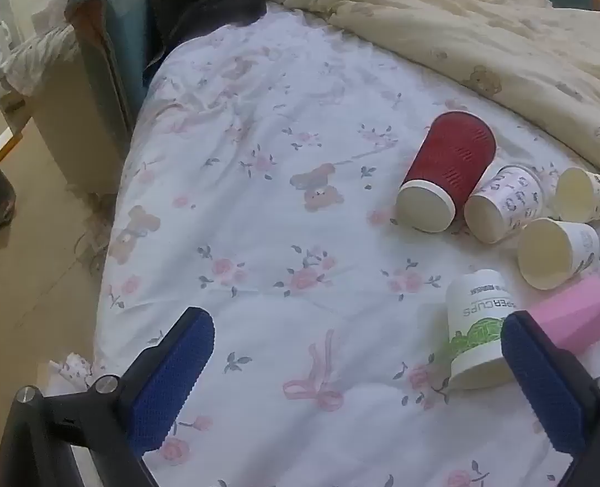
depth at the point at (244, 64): 49.5 centimeters.
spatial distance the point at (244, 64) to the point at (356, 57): 19.6 centimeters.
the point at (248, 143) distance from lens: 38.9 centimeters.
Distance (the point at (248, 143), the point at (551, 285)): 36.4 centimeters.
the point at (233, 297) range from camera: 28.4 centimeters.
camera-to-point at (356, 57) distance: 52.7 centimeters.
